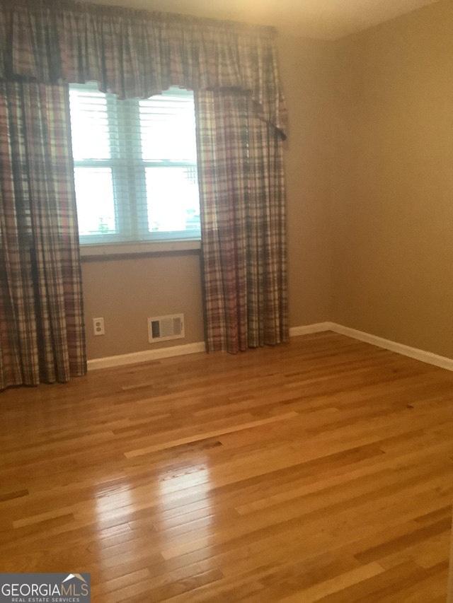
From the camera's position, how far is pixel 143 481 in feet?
7.06

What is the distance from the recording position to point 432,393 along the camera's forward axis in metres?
3.00

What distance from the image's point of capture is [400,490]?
2.04 metres

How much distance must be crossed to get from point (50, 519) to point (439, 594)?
1.35 meters

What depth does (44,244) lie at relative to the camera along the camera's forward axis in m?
3.16

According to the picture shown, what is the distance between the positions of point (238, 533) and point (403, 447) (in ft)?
3.22

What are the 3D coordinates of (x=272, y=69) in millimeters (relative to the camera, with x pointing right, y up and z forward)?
(335, 1680, 3691)

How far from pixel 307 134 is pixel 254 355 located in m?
1.80

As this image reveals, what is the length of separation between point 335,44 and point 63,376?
10.6ft

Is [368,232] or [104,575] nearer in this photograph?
[104,575]

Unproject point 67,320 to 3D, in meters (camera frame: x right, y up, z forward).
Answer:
(-1.04, -0.13, 3.34)

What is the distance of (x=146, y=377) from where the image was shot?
3416 mm

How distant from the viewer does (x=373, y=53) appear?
3672 millimetres

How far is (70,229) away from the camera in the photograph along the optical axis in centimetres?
323

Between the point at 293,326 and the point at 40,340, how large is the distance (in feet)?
6.61

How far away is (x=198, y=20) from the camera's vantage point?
3.40 meters

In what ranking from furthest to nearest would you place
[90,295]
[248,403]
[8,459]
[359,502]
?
1. [90,295]
2. [248,403]
3. [8,459]
4. [359,502]

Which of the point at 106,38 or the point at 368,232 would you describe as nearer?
the point at 106,38

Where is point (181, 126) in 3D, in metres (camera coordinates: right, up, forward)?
(-0.32, 1.24, 3.62)

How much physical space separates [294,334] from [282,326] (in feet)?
0.86

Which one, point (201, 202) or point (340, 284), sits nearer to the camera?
point (201, 202)

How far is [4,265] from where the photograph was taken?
3.10 m

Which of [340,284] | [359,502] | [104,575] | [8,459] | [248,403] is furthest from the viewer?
[340,284]
